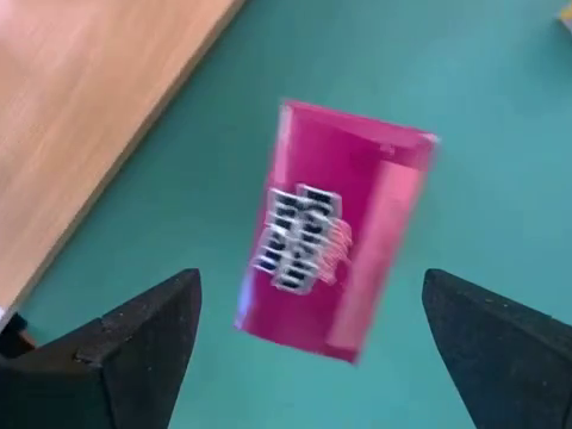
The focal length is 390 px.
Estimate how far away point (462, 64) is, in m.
0.204
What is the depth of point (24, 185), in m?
0.200
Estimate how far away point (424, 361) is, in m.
0.243
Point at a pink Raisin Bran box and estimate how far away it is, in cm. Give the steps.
Pixel: (350, 160)
Endpoints: (307, 351), (360, 117)
Span in pixels = sqrt((360 - 307)^2 + (351 - 117)^2) = 240 px
Real span: about 6.5 cm
Distance from the camera = focal length * real span / span in pixels = 390 * 6.5 / 240 = 10.6 cm
